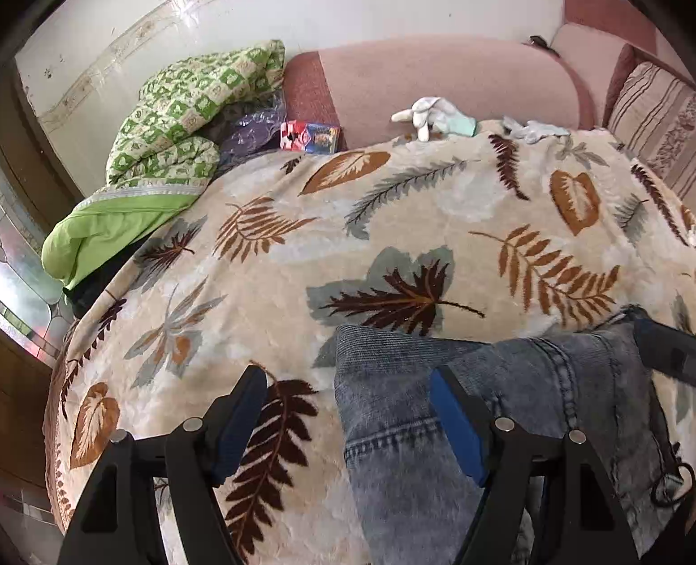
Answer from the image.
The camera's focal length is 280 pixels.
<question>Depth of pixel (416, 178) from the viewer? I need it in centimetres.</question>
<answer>Estimated at 36.2cm.</answer>
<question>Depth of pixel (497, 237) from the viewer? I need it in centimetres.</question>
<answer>Estimated at 26.8cm.</answer>
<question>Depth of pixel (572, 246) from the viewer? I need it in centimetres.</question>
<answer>Estimated at 23.8cm.</answer>
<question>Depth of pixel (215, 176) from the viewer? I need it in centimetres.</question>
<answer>Estimated at 45.7cm.</answer>
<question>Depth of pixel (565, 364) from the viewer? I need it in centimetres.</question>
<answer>Estimated at 11.9cm.</answer>
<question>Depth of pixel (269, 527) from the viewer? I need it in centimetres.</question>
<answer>Estimated at 13.3cm.</answer>
